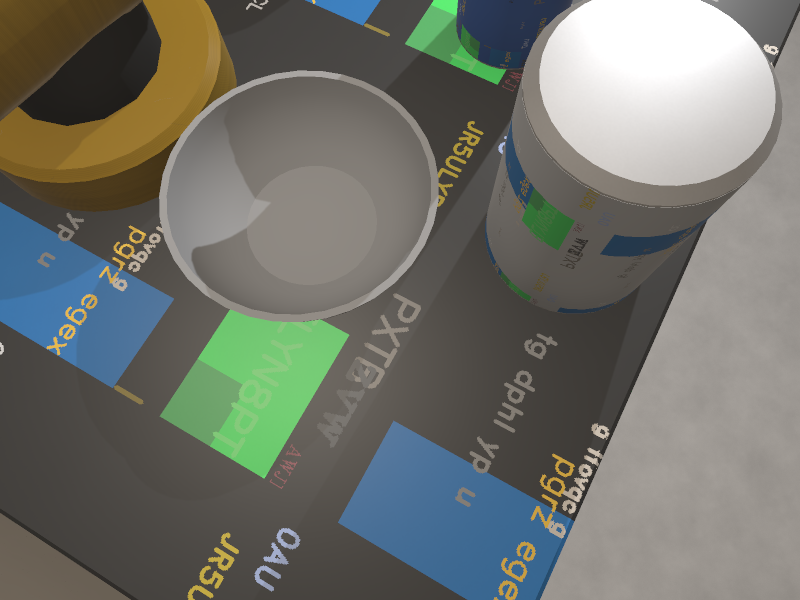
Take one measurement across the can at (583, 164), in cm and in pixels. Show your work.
Real span ≈ 12.0 cm
Endpoints: (489, 255), (733, 20)
Span in the image = sqrt((733 - 489)^2 + (255 - 20)^2) = 339 px
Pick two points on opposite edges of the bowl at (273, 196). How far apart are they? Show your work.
Real span ≈ 11.1 cm
Endpoints: (159, 196), (437, 196)
Span in the image = 437 - 159 = 278 px
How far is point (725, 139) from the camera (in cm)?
17.1
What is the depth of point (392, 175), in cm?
27.8
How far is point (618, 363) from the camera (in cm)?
26.4
